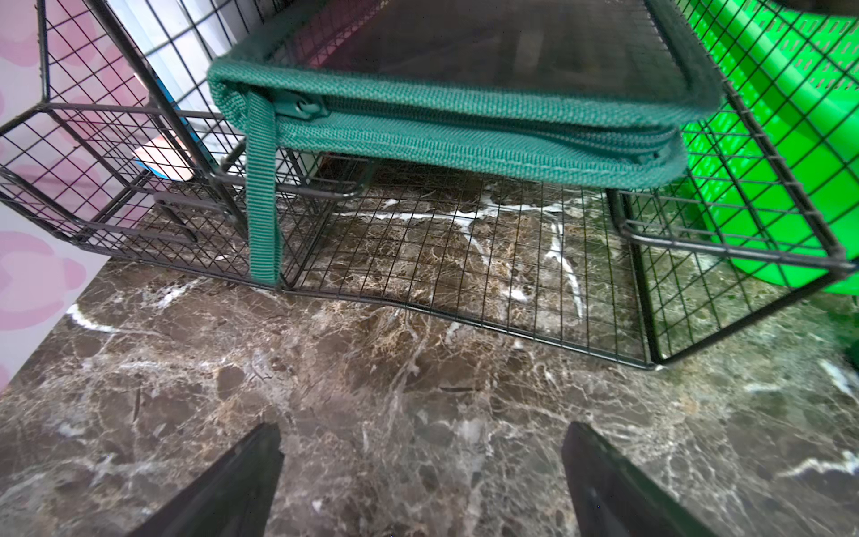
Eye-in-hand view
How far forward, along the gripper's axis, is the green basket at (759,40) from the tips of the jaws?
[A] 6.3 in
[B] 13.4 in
A
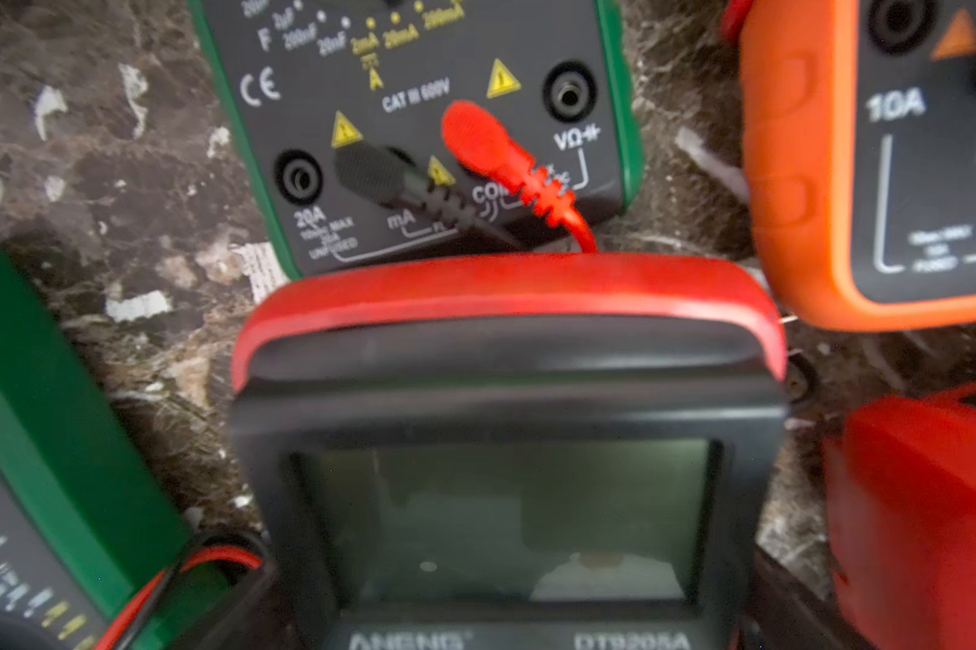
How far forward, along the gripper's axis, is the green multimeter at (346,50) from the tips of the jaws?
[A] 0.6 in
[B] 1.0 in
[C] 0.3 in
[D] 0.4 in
B
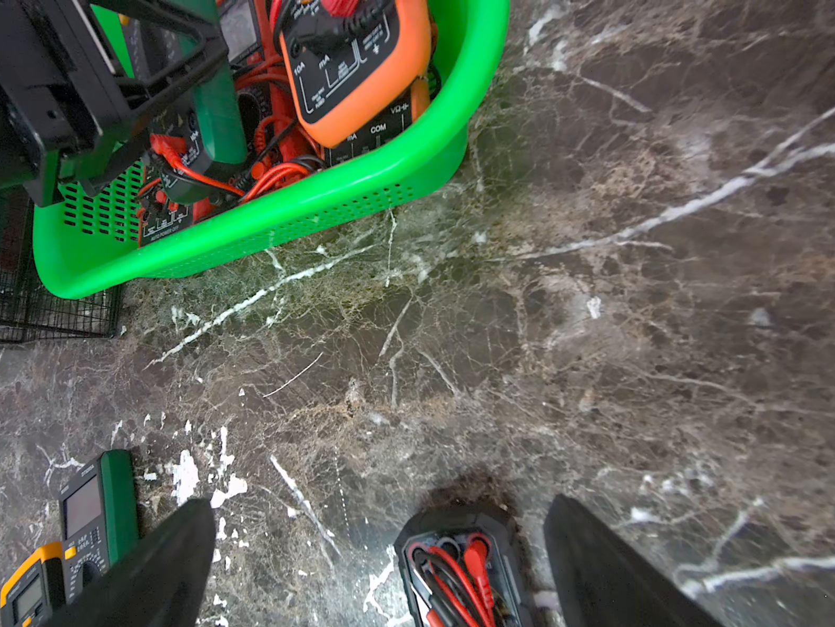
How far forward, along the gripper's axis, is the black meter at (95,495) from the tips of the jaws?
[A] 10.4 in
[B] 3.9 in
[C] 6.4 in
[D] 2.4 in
C
